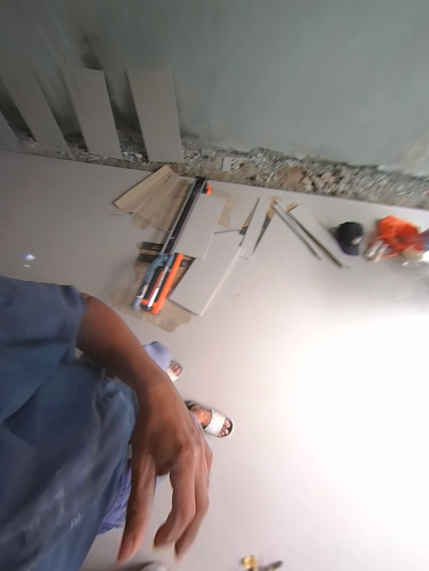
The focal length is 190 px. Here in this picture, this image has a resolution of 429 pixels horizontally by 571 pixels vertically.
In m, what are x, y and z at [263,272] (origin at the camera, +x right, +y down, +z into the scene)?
(0.352, -0.093, 1.402)

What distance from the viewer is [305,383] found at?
1.30 metres

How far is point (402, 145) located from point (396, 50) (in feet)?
1.91

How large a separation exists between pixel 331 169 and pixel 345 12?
0.87 metres

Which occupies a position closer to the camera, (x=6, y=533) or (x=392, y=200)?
(x=6, y=533)

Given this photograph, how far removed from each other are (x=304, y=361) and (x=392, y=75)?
6.063 feet

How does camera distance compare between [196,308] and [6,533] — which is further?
[196,308]

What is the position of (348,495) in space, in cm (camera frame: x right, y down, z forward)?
(67.4, 105.9, 97.4)

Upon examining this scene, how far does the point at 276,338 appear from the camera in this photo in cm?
137.5

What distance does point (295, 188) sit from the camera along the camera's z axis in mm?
1675

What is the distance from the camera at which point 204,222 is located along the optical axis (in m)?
1.53

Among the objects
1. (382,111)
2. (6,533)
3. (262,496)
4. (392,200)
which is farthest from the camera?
(392,200)

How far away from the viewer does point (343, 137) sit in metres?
1.54

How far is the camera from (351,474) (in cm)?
101.8

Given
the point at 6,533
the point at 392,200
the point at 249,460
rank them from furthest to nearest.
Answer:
1. the point at 392,200
2. the point at 249,460
3. the point at 6,533

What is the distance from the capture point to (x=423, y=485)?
0.93m

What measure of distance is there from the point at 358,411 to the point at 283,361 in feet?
1.58

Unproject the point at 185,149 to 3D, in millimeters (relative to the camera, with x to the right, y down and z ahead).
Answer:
(-282, -1302, 1854)

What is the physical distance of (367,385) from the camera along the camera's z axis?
1.21 m

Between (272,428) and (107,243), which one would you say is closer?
(272,428)

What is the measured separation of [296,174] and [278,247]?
800mm

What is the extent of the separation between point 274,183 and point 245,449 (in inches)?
81.08

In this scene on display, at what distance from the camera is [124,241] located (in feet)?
5.36
